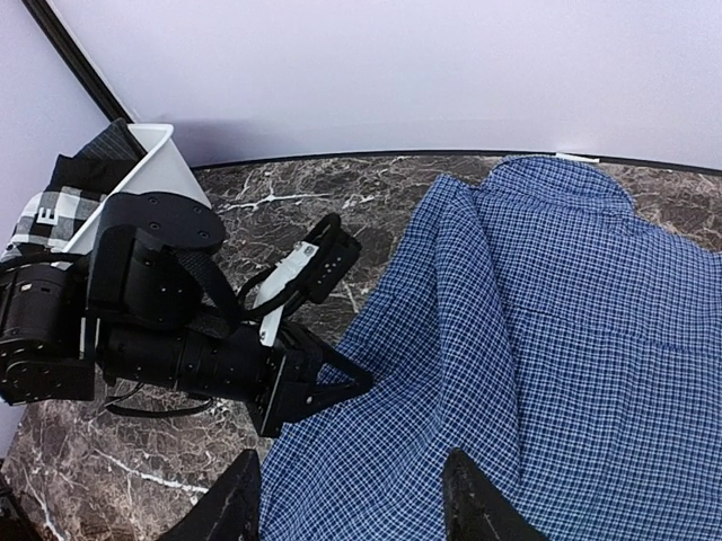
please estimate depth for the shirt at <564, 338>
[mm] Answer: 307mm or so.
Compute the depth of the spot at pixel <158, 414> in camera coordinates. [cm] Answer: That's 39cm.
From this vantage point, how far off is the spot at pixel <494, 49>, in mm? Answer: Maybe 380mm.
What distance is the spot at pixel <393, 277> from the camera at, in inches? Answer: Maybe 15in.
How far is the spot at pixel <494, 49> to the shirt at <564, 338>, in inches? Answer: Looks like 13in.
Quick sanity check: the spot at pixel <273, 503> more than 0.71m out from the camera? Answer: no
